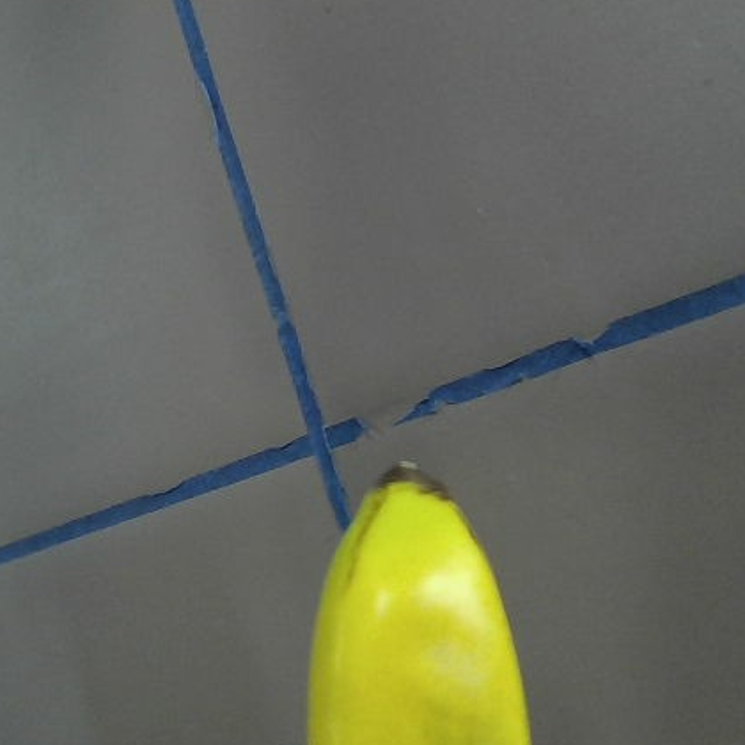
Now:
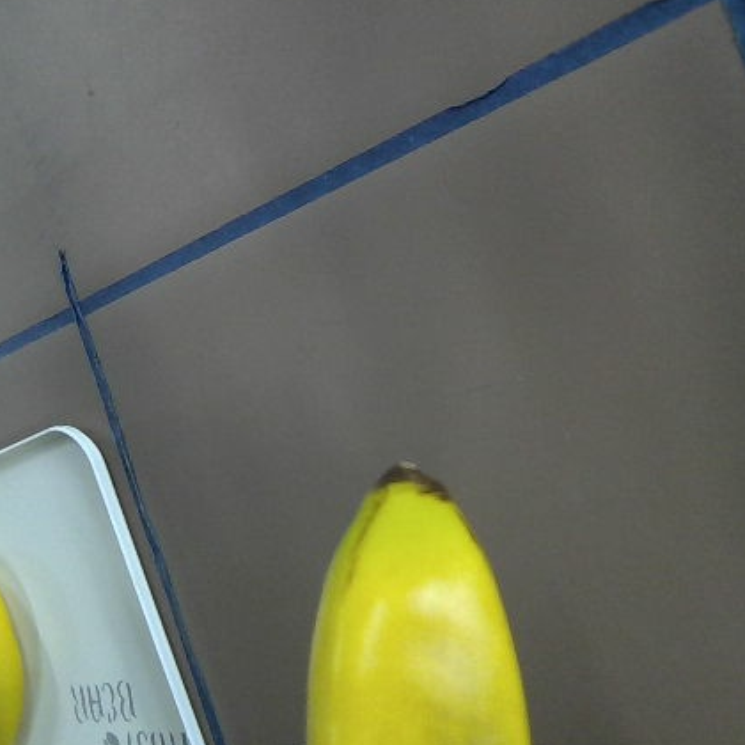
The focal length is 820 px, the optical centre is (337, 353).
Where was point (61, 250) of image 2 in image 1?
out of view
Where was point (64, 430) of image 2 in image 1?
out of view
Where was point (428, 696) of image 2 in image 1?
moved
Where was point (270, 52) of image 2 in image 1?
[22, 422]
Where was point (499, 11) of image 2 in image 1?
[179, 429]
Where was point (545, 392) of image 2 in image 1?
[208, 742]
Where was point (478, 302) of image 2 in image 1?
[161, 656]
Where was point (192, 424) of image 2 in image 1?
out of view
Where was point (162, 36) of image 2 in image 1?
out of view
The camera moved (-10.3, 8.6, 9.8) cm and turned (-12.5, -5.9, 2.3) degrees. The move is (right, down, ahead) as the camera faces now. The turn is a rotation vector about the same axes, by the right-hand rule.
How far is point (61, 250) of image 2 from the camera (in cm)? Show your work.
Same point in image 1: out of view, so can't triangulate
Depth ≈ 52.3 cm
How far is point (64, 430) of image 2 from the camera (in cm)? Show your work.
Same point in image 1: out of view, so can't triangulate
Depth ≈ 53.8 cm
